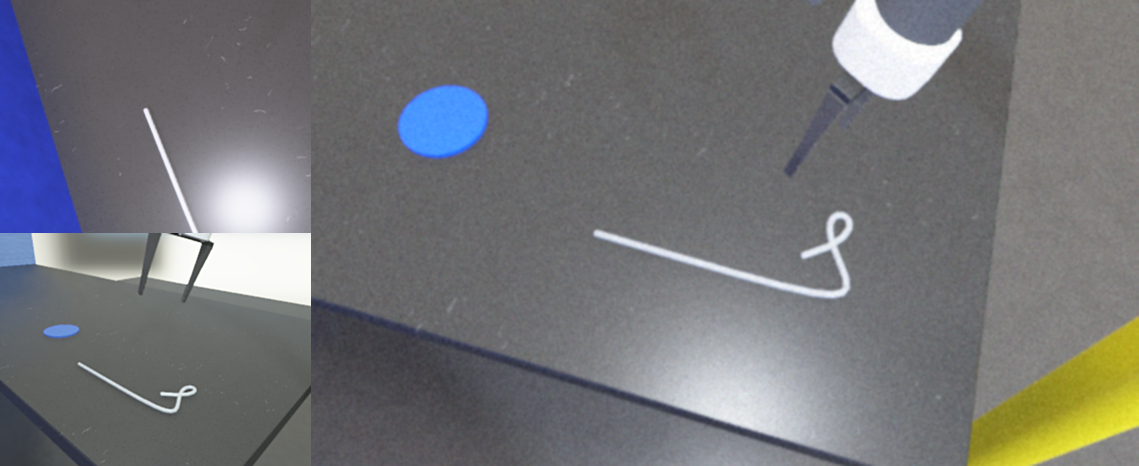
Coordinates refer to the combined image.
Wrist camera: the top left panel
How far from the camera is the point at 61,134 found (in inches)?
14.49

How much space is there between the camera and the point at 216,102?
0.986ft

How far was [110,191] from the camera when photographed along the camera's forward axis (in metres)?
0.313

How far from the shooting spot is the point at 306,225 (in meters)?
0.217

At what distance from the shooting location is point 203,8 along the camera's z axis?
1.155ft

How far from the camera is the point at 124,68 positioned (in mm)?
366

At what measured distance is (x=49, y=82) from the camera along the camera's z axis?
0.406 m

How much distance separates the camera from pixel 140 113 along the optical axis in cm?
33.4
